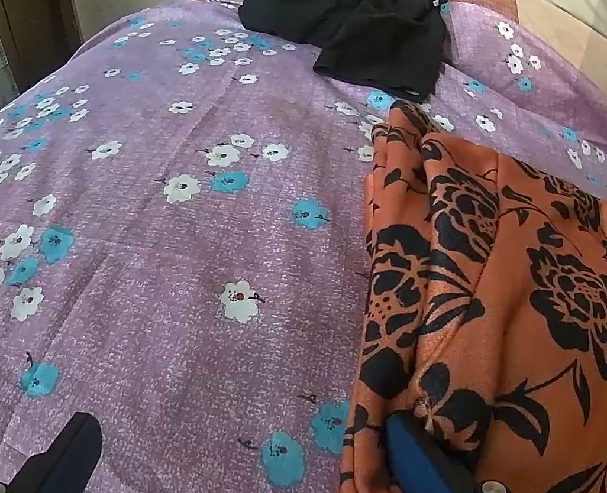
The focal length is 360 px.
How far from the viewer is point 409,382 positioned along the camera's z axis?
107mm

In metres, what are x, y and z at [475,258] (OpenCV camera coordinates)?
(0.066, 0.002, 0.127)

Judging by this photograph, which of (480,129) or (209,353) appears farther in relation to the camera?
(480,129)

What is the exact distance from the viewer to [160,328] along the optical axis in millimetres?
141

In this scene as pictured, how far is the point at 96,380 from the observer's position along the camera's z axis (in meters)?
0.120

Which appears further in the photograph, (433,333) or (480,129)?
(480,129)

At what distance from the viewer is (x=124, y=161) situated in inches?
8.89

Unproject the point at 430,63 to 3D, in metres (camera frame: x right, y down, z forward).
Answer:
(0.160, -0.225, 0.382)

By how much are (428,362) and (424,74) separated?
36.7 cm

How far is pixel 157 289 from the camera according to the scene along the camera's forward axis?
155 millimetres

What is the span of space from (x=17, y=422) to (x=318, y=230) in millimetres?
170

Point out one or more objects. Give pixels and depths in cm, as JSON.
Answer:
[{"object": "crumpled black garment", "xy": [357, 13], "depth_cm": 34.8}, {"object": "purple flowered bedspread", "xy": [151, 274], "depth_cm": 16.0}]

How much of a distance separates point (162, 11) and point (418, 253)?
1.941 feet

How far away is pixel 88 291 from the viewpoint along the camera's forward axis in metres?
0.149

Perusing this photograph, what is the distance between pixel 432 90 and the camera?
362 millimetres

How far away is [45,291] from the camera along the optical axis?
5.73 inches

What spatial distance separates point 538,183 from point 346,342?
172 millimetres
